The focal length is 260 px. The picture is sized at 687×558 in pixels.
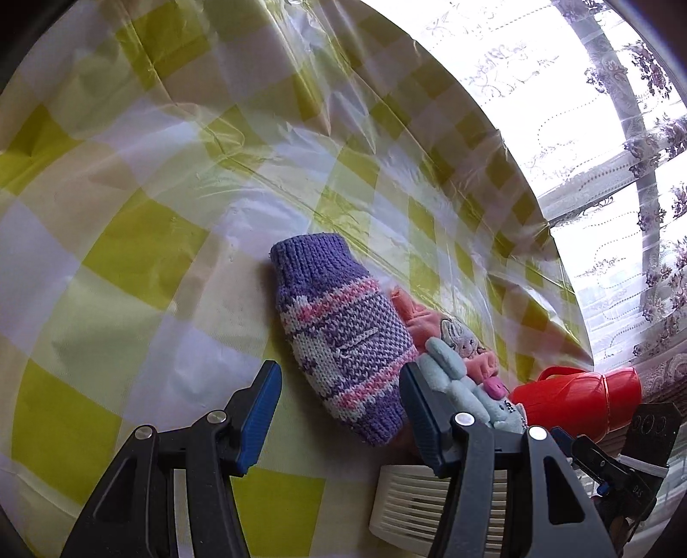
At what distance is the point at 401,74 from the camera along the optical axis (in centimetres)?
27.5

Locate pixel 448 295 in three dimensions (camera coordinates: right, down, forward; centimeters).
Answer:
(13.1, -0.1, 29.7)

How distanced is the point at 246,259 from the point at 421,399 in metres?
0.120

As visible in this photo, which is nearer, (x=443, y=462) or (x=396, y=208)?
(x=443, y=462)

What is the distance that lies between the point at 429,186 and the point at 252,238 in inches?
12.23

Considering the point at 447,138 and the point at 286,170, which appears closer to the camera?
the point at 286,170

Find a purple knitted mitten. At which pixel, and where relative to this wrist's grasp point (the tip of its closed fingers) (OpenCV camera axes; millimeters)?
[344, 331], offset (3, -16, 10)

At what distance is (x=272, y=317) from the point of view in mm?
146

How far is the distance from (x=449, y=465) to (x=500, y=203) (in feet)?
1.684

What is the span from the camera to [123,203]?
0.336 ft

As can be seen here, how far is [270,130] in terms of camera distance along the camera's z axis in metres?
0.196

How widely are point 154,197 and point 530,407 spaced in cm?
46.5

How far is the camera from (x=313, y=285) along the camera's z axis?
0.147 metres

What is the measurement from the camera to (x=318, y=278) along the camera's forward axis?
149 millimetres

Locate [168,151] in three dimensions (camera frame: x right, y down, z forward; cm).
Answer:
(-10.5, -8.9, 12.0)

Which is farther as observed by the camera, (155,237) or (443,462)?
(155,237)

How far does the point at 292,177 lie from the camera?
0.658 ft

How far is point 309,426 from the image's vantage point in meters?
0.135
